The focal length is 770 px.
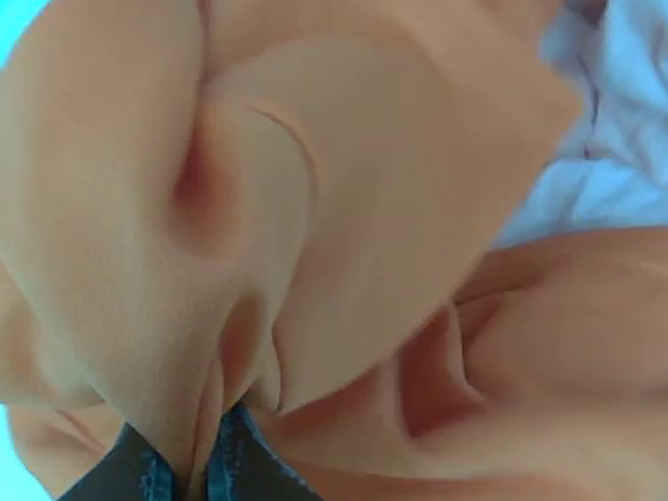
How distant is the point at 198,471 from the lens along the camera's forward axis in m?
0.095

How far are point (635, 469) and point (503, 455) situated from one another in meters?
0.033

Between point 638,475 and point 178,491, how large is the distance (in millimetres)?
135

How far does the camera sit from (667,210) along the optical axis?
9.87 inches

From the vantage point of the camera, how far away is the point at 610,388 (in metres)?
0.202

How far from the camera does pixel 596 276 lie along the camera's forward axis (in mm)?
218

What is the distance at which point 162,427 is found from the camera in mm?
106

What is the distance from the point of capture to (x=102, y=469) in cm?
9.2

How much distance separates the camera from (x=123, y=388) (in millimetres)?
104

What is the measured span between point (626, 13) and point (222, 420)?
0.506 ft

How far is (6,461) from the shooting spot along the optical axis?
36.5 centimetres

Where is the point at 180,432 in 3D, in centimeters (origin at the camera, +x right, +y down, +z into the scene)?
(-2.2, 2.5, 10.4)

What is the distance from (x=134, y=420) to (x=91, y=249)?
0.026 m

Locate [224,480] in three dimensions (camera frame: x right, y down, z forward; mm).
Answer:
(-14, 28, 91)

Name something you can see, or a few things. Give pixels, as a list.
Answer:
- orange t-shirt (297, 196)
